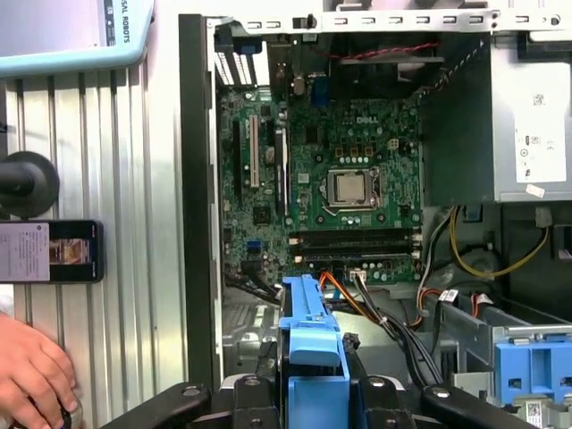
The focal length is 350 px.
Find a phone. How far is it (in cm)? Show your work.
Position in the image: (40, 250)
Endpoints: (52, 220), (52, 282)
Apparent span = 282 − 220 = 62 px
Physical span ≈ 7.8 cm
Depth = focal length × physical span / apparent span = 350 × 7.8 / 62 = 44.0 cm
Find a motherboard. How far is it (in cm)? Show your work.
Position in the image: (320, 180)
Endpoints: (320, 102), (320, 270)
Apparent span = 270 − 102 = 168 px
Physical span ≈ 20.4 cm
Depth = focal length × physical span / apparent span = 350 × 20.4 / 168 = 42.5 cm
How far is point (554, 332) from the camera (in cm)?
28.7
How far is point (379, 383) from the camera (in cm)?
10.8
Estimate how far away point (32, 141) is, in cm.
44.5
